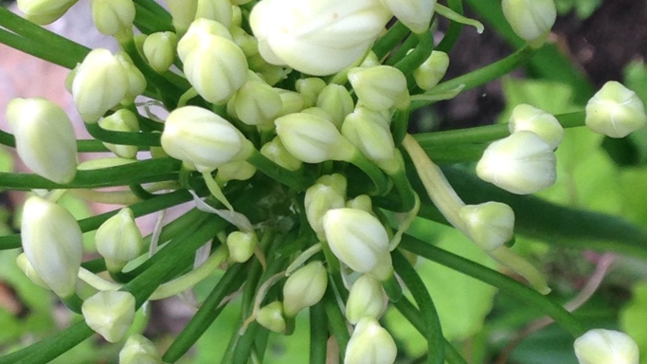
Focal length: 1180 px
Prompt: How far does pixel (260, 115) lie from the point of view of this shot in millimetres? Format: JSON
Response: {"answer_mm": 183}

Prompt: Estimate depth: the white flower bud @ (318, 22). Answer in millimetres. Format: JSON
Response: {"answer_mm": 165}

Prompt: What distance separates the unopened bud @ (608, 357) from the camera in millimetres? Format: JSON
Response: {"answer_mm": 193}

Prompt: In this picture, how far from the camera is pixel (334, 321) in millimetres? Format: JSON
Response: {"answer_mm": 202}

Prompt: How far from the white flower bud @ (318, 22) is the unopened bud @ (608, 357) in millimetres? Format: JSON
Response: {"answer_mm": 75}

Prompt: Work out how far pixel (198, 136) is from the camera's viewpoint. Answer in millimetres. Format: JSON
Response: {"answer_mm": 174}

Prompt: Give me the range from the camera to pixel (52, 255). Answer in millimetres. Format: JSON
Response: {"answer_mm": 180}

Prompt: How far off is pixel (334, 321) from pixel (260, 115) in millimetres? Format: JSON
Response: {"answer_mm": 40}

